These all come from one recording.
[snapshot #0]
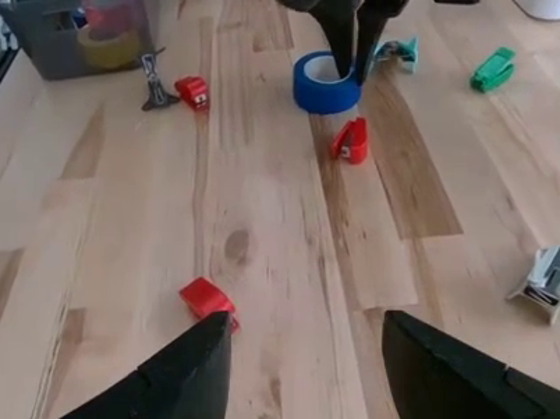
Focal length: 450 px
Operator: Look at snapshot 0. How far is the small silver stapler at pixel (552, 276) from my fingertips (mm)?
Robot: 206
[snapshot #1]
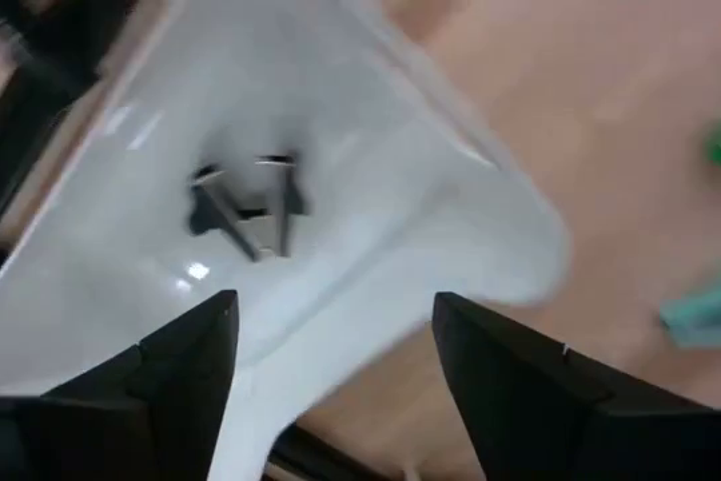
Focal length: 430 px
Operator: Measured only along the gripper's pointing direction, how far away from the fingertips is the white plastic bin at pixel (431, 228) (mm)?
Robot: 108
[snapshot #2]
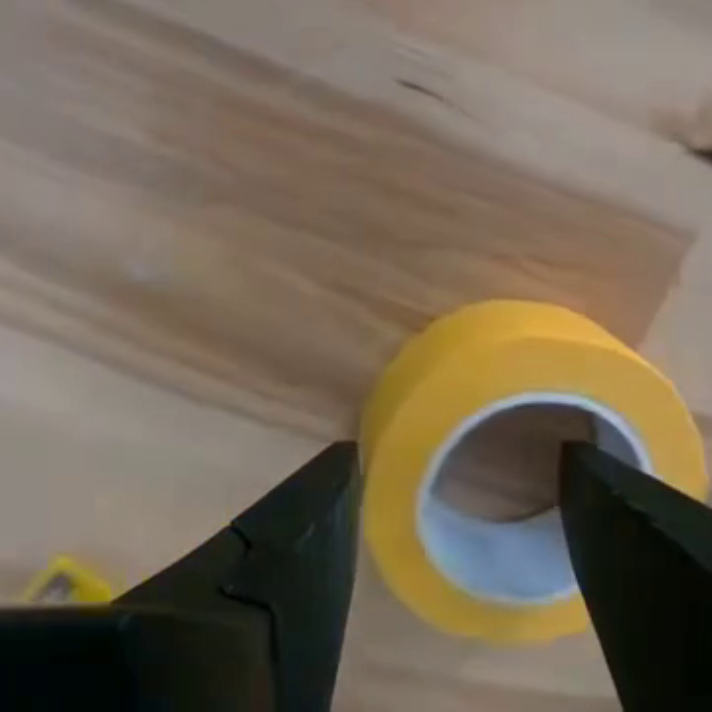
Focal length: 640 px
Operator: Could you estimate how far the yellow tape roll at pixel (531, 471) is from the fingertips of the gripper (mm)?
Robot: 31
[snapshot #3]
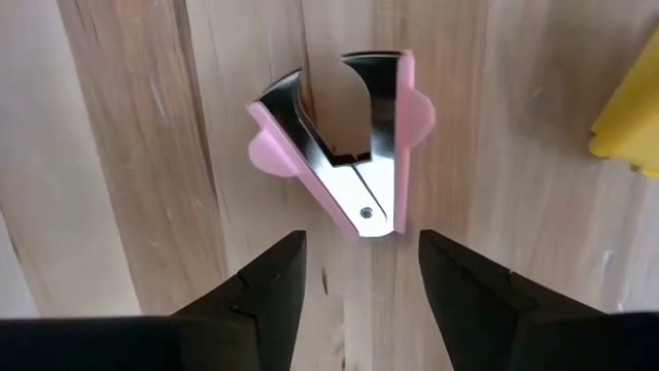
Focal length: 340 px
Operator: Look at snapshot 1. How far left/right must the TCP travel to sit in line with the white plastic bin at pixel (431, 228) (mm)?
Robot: right 55
